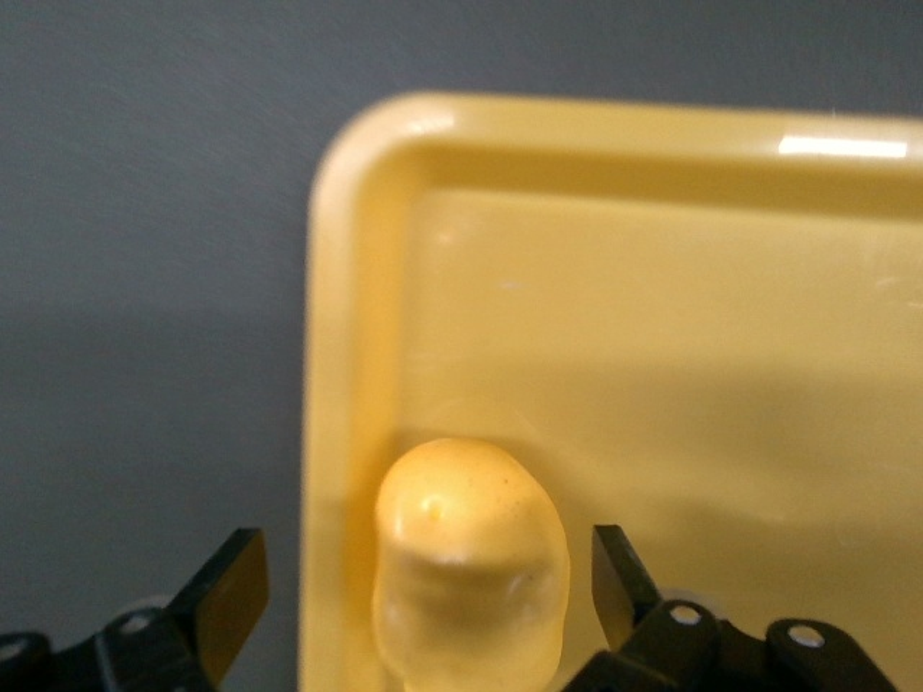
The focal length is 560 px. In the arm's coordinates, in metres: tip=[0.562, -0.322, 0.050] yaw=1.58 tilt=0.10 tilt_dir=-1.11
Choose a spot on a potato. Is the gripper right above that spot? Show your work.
Potato: at (470, 555)
Spot straight below the gripper: (434, 552)
Offset right in the picture ≈ 0.011 m
Offset up in the picture ≈ 0.000 m
Picture right, in the arm's axes = (cos(yaw), sin(yaw)) = (cos(1.58), sin(1.58)) = (-0.009, 1.000)
Picture up, in the arm's axes = (-sin(yaw), cos(yaw)) = (-1.000, -0.009)
Move = offset right × picture right + offset up × picture up = 0.011 × (-0.009, 1.000) + 0.000 × (-1.000, -0.009) = (0.000, 0.011) m
Goal = tip + move = (0.562, -0.322) + (0.000, 0.011) = (0.562, -0.311) m
Distance to move = √(0.000² + 0.011²) = 0.011 m
Lined up (within 0.02 m)? 0.011 < 0.02, so yes
